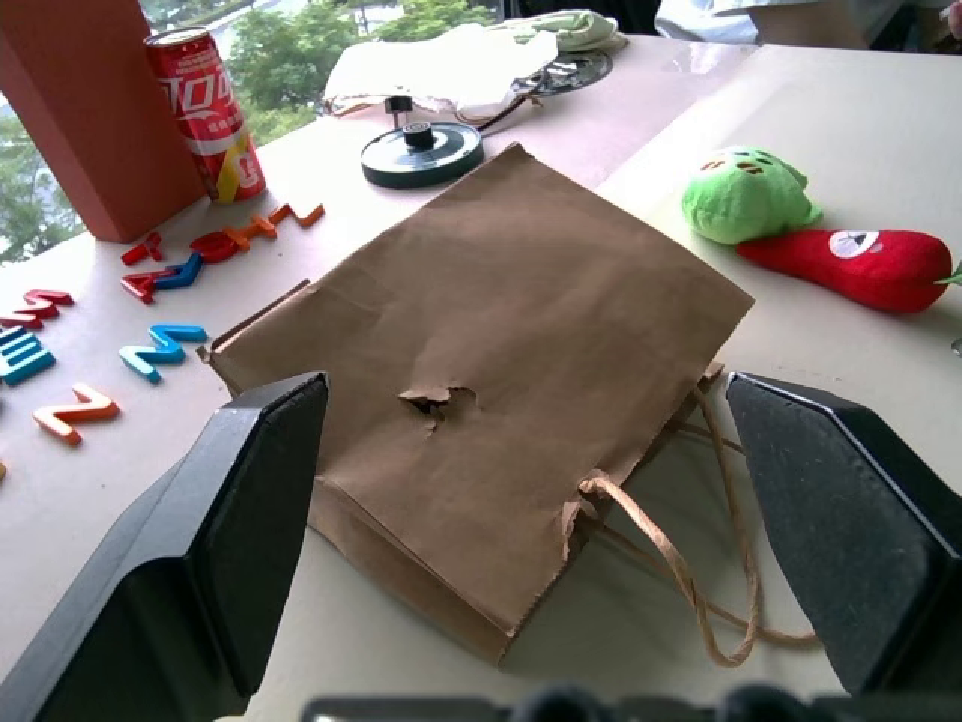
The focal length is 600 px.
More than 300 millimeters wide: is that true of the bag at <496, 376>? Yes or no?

No

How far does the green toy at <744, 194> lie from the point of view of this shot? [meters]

0.357 meters

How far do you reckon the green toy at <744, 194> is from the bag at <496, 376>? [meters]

0.226 meters

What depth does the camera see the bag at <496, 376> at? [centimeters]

23.2 centimeters

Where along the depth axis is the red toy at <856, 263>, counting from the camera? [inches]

12.8 inches

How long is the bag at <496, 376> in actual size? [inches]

7.9 inches

